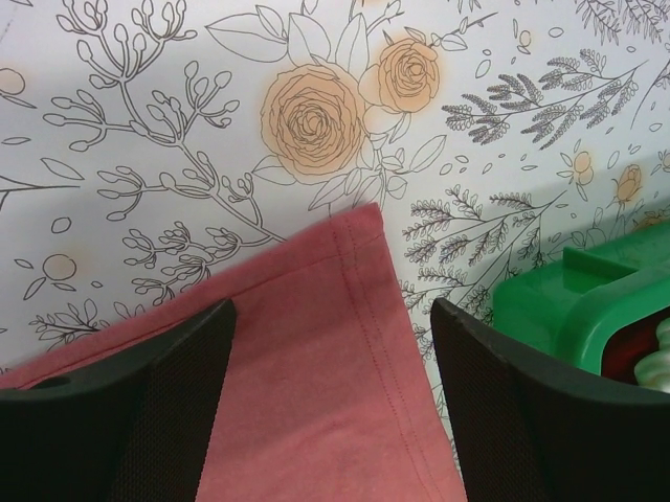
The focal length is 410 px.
Along the camera's viewing axis, the spot at (240, 310) is 6.0 in out.
The spot at (360, 56) has a depth from the camera of 5.7 in.
Of the spot at (218, 340) and the spot at (484, 217), the more remote from the camera is the spot at (484, 217).
As the crow flies, the spot at (240, 310) to the spot at (360, 56) is 4.0 in.
Subtracting the depth of the spot at (453, 362) from that of the spot at (396, 36) gives 1.1 in.
The depth of the spot at (584, 106) is 7.4 in.
The estimated distance from the spot at (453, 362) to the spot at (396, 36) is 4.5 in.
